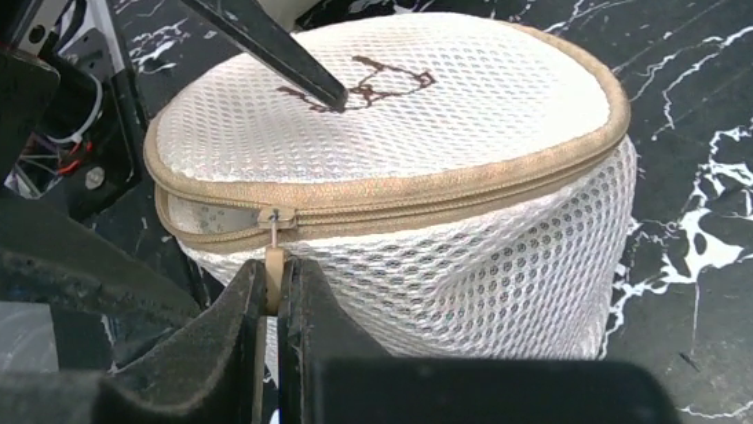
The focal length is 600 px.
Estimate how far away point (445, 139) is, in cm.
15.6
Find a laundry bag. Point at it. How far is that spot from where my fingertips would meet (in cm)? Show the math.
Where the fingertips would meet: pixel (277, 270), depth ≈ 14.9 cm
Laundry bag: pixel (449, 192), depth ≈ 14.3 cm
Forward = object depth − fingertip depth = 14.3 − 14.9 = -0.6 cm
Right of the fingertips ≈ 4.1 cm
Down from the fingertips ≈ -1.9 cm
Total distance = √(forward² + right² + down²) = √((-0.6)² + 4.1² + (-1.9)²) = 4.6 cm
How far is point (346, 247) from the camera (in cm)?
14.3
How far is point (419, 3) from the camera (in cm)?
38.9
